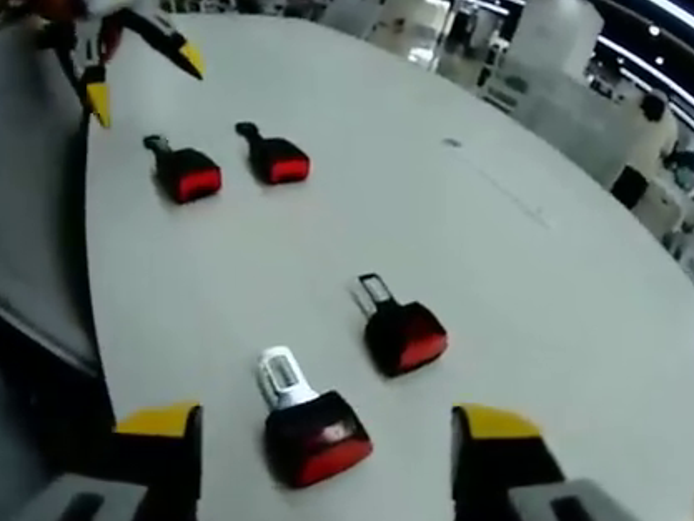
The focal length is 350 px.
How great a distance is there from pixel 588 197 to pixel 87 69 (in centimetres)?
100.1

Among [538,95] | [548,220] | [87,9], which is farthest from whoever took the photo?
[538,95]

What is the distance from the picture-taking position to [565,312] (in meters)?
0.362

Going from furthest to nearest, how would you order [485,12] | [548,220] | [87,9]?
[485,12] > [548,220] > [87,9]

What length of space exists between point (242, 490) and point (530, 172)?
769mm

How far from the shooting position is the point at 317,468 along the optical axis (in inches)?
6.53

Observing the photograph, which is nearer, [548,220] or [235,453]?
[235,453]

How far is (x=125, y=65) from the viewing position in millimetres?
584

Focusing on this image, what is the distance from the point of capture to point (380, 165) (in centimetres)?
47.5

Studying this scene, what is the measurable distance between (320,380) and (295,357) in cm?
2.4

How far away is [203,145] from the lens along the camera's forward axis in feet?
1.312

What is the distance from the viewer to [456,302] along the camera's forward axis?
1.051 feet

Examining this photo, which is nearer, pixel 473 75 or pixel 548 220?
pixel 548 220

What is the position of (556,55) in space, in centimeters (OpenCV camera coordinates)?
(288.8, -267.5, 350.8)

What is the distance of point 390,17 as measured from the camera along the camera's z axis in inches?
183.70

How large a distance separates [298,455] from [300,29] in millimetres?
1678

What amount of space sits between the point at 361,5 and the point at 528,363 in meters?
1.942

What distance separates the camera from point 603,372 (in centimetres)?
30.7

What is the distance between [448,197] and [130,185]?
397 mm

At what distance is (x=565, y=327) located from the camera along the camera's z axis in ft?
1.122

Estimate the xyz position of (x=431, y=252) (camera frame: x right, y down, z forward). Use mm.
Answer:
(90, -9, 365)

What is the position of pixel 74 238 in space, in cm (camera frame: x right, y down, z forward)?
(-26.0, -2.0, 26.4)

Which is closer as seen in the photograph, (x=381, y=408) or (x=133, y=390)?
(x=133, y=390)
